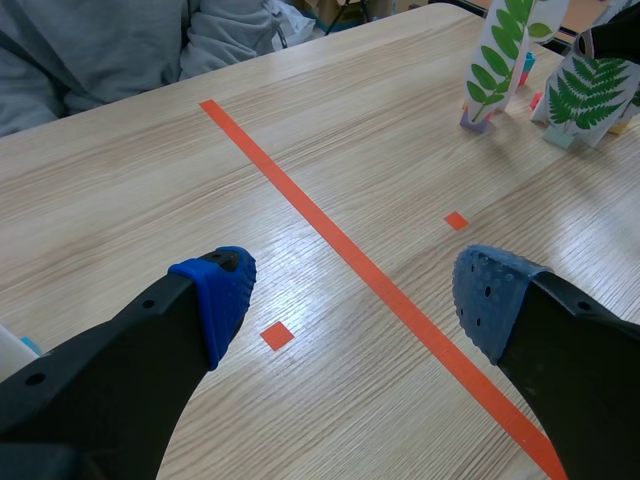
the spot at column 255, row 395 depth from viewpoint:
291 millimeters
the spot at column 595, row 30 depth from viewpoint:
370 millimeters
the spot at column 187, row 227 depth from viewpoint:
384 millimeters
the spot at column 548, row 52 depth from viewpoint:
644 millimeters
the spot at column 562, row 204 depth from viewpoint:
430 millimeters
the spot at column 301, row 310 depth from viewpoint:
336 millimeters
